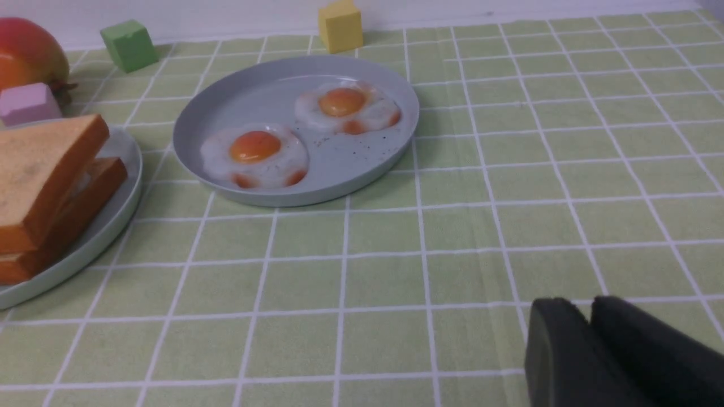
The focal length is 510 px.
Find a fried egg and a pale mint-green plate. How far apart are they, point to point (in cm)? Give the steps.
Fried egg: at (348, 108), depth: about 41.1 cm
Pale mint-green plate: at (121, 147), depth: about 39.1 cm
Gap across the image: about 17.4 cm
Depth gap = 41.1 - 39.1 = 2.0 cm
Total distance = sqrt(gap across the image^2 + depth gap^2) = sqrt(17.4^2 + 2.0^2) = 17.5 cm
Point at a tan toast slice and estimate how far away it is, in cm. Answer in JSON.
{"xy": [48, 150], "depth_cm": 32.5}
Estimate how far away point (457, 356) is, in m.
0.256
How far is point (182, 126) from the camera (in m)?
0.396
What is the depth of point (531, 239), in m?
0.309
